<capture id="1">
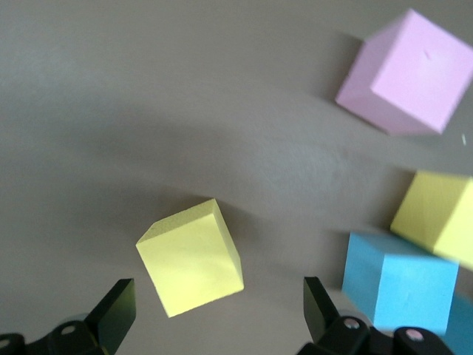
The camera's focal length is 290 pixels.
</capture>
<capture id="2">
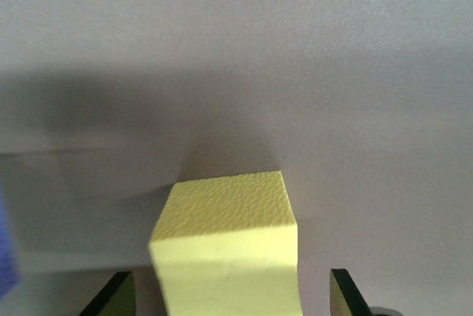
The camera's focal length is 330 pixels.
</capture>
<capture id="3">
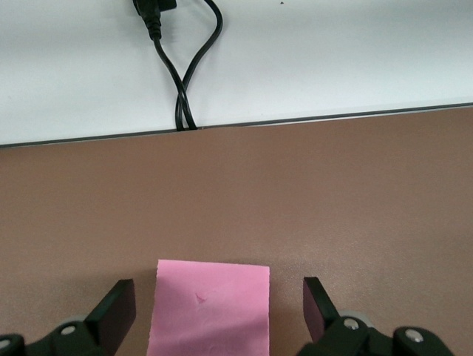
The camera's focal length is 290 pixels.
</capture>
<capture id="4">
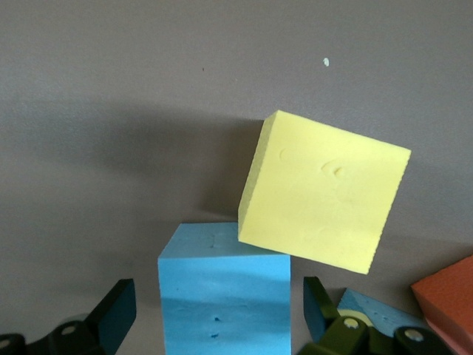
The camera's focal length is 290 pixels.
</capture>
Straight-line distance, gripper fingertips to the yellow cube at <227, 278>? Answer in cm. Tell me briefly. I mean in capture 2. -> Looks like 2.2 cm.
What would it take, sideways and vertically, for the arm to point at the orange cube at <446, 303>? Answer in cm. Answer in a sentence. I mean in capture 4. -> Jog 13.2 cm right and 1.3 cm down.
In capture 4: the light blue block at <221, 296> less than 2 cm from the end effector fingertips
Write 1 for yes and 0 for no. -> 0
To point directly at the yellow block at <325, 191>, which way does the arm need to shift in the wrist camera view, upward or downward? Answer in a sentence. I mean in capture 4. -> The answer is up.
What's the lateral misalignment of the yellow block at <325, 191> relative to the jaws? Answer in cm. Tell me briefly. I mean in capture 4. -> Something like 4.8 cm right.
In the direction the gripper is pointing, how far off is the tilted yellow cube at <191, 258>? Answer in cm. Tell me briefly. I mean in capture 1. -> The tilted yellow cube at <191, 258>: 4.3 cm.
